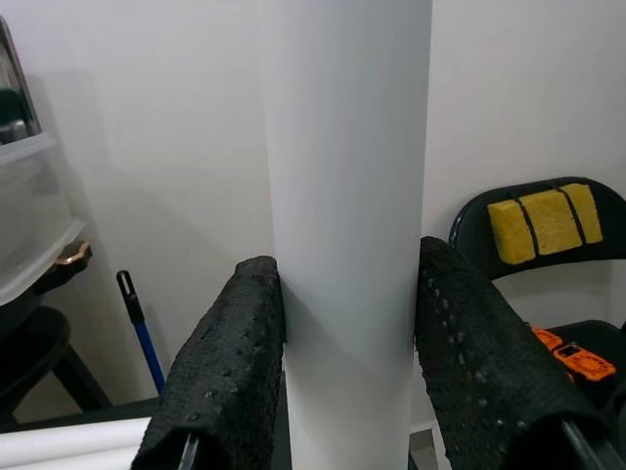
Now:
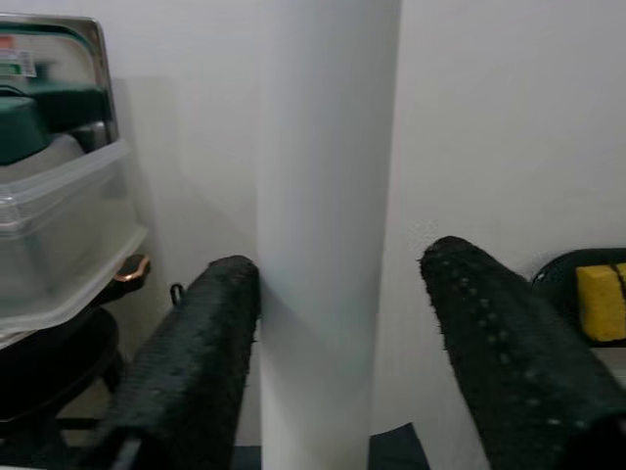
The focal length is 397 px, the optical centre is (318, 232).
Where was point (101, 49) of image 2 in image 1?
[9, 47]
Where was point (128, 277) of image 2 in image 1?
[69, 260]
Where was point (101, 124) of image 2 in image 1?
[21, 123]
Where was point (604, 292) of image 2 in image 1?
[511, 222]
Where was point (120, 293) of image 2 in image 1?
[64, 278]
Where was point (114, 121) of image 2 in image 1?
[35, 119]
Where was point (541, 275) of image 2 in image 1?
[459, 218]
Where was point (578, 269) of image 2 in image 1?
[489, 206]
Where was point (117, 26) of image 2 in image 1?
[21, 21]
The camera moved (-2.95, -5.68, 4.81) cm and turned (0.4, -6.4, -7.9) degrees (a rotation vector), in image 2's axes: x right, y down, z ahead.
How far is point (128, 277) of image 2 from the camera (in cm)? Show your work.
Same point in image 1: (69, 260)
Lens distortion: small
Without the rotation = (69, 260) rotated by (-0.4, 6.4, 7.9) degrees = (125, 232)
Disparity in y = 232 − 277 = -45 px
Pixels from centre = 232 − 232 = 0 px
Depth = (focal length × move down − pixels from centre × move ahead) ÷ disparity = (397 × (-5.68) − 0 × 4.81) ÷ (-45) = (-2254.96 − 0) ÷ (-45) = -2254.96 ÷ (-45) = 50.1 cm
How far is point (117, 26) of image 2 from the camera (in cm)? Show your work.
Same point in image 1: (21, 21)
Lens distortion: small
Without the rotation = (21, 21) rotated by (-0.4, 6.4, 7.9) degrees = (114, 6)
Disparity in y = 6 − 26 = -20 px
Pixels from centre = 6 − 232 = -226 px
Depth = (focal length × move down − pixels from centre × move ahead) ÷ disparity = (397 × (-5.68) − (-226) × 4.81) ÷ (-20) = (-2254.96 − (-1087.06)) ÷ (-20) = -1167.9 ÷ (-20) = 58.4 cm
